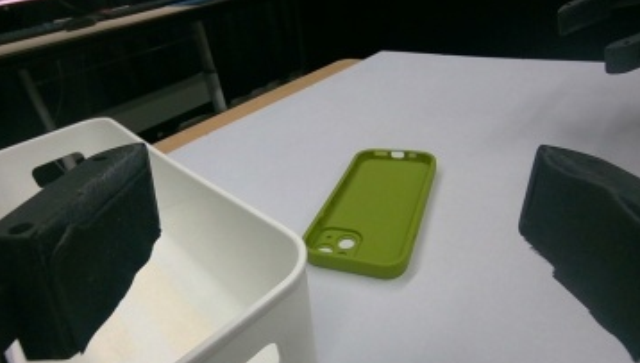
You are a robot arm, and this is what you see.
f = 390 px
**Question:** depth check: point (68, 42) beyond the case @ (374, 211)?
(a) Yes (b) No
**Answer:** (a)

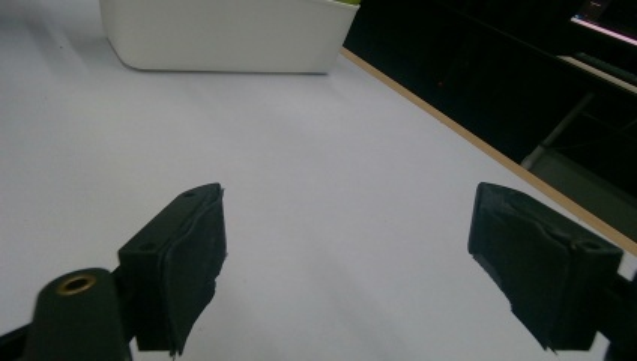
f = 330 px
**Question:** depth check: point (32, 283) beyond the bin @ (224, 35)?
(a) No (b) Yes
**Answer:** (a)

